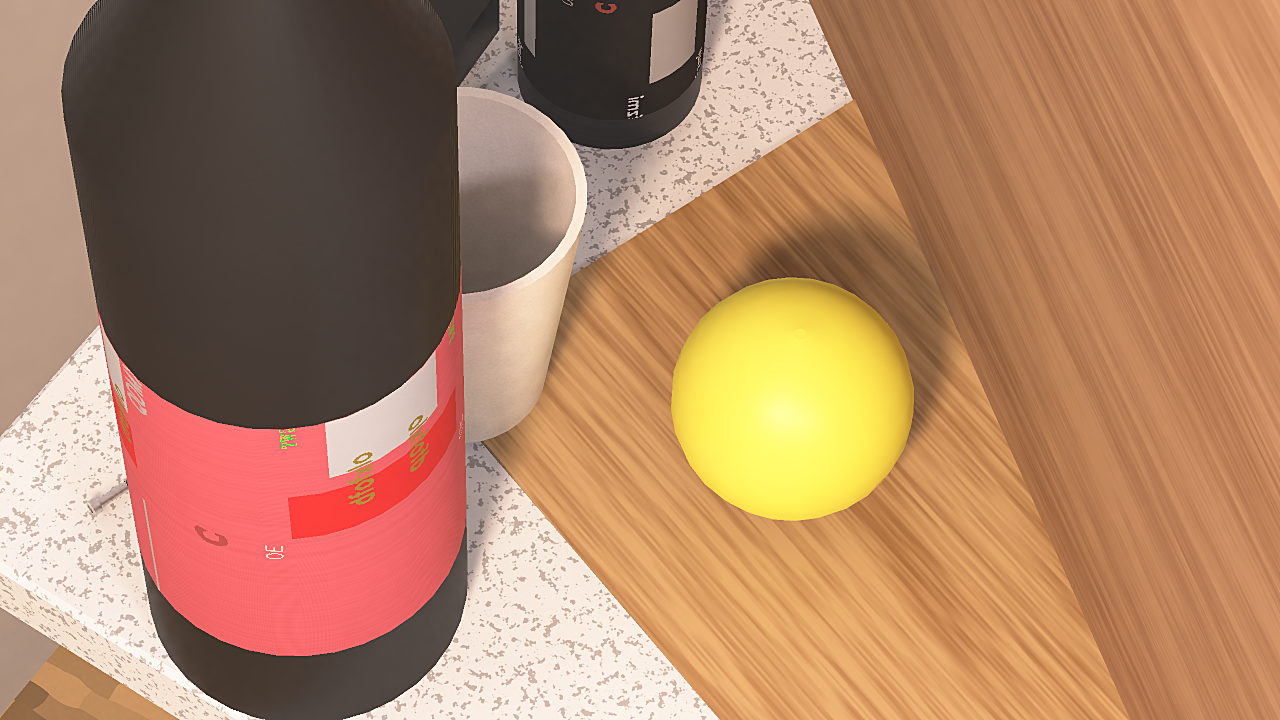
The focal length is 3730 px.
camera range to the point at (915,613) ... 1.027m.
distance camera to the ball at pixel (792,399) ... 0.990m.
estimated depth of the point at (696,609) ... 1.026m.
camera depth of the point at (116,446) ... 1.050m.
more distant: the point at (886,97) or the point at (425,434) ... The point at (886,97).
depth reading for the point at (1087,703) ... 1.014m.
depth at the point at (925,42) ... 1.033m.
